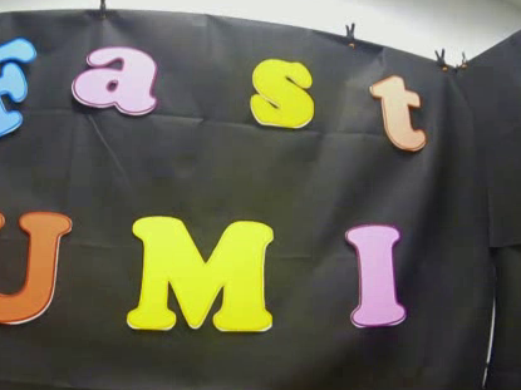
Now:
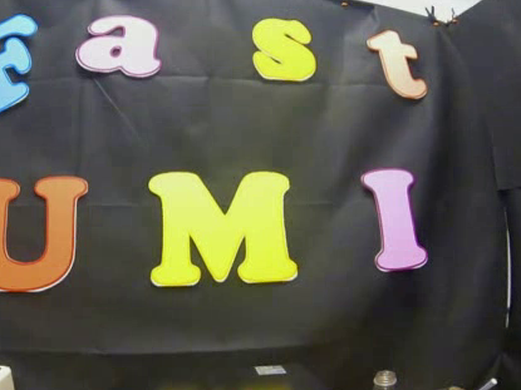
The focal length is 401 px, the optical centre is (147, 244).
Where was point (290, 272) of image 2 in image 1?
[265, 323]
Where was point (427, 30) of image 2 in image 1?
[435, 76]
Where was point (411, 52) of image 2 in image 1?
[414, 99]
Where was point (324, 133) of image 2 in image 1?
[314, 184]
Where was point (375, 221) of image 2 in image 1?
[356, 277]
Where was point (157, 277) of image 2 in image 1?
[133, 320]
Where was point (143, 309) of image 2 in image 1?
[117, 349]
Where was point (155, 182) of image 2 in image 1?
[139, 225]
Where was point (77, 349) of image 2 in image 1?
[47, 383]
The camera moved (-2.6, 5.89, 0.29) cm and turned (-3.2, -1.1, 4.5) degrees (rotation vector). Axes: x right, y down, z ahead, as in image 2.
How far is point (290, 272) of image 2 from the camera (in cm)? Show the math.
Same point in image 1: (265, 323)
Lens distortion: too large to triangulate
Depth by eye ≈ 88.3 cm
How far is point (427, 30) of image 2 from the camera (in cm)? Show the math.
Same point in image 1: (435, 76)
Lens distortion: too large to triangulate
Depth by eye ≈ 82.3 cm
